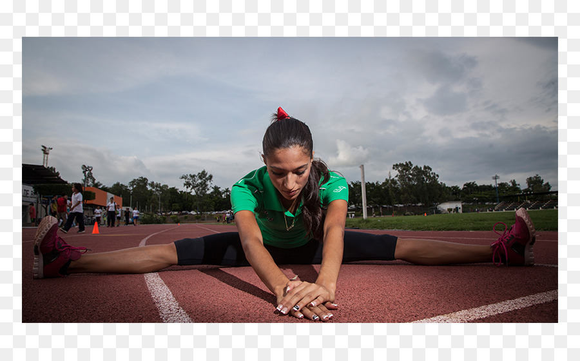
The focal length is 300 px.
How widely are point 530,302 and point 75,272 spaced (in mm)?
3403

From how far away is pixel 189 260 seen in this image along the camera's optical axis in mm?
2762

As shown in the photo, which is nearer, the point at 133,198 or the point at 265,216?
the point at 265,216

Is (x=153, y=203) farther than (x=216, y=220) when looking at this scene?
Yes

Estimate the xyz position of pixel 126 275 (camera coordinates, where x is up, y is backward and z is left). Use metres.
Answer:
(-0.86, -2.73, 1.48)

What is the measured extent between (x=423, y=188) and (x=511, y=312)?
70487 millimetres

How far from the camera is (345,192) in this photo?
232cm

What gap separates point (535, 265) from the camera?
9.35 feet

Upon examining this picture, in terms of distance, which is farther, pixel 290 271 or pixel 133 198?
pixel 133 198

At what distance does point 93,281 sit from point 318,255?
1.96m

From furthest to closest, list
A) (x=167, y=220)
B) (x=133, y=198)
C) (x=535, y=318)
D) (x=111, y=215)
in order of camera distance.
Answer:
(x=133, y=198), (x=167, y=220), (x=111, y=215), (x=535, y=318)

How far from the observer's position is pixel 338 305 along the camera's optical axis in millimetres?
1764

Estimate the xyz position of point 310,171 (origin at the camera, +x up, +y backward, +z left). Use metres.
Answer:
(0.07, -2.24, -0.15)

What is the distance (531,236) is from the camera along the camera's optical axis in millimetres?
2646

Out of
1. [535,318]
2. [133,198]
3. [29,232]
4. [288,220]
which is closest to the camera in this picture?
[535,318]

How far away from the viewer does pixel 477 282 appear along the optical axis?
7.45 ft

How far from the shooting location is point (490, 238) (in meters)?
6.23

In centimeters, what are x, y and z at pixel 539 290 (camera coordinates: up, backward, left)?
(-73, -200, -166)

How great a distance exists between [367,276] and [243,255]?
116cm

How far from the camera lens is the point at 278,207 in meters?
2.38

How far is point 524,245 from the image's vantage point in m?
2.75

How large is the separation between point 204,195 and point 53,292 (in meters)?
70.6

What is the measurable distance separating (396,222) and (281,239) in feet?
46.4
